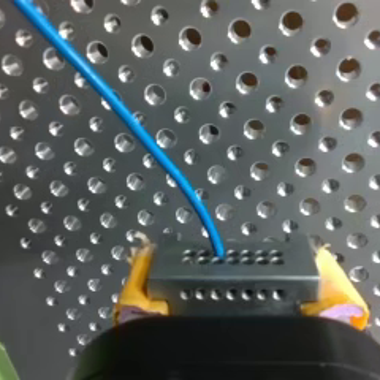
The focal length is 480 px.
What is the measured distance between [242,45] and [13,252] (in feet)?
0.550

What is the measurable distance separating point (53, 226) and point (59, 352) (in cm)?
9.4

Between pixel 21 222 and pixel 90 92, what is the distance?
86 millimetres

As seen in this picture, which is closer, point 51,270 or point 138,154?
point 138,154

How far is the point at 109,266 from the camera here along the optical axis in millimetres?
263

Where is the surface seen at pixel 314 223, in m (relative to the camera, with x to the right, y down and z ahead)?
(0.059, 0.016, 0.220)

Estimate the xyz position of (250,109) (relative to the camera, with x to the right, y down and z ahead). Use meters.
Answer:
(0.026, -0.034, 0.201)

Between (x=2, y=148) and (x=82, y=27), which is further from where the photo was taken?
(x=2, y=148)

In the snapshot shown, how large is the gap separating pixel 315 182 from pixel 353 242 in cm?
3.9

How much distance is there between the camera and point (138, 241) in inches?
9.70

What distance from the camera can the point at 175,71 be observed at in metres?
0.204

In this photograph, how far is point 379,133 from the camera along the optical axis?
196 mm

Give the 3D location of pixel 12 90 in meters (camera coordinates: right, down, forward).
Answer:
(-0.079, -0.044, 0.221)

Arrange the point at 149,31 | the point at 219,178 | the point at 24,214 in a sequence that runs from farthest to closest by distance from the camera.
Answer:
the point at 24,214
the point at 219,178
the point at 149,31

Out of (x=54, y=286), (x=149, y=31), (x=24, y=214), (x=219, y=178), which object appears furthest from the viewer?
(x=54, y=286)

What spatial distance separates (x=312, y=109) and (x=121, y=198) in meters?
0.103

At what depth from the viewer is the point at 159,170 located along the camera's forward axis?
224mm

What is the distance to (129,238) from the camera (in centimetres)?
24.8

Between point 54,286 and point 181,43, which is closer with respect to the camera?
point 181,43

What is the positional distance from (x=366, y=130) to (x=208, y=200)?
78 mm

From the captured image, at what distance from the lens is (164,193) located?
234mm

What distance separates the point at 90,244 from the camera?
9.99 inches

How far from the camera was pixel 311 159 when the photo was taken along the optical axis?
0.687ft
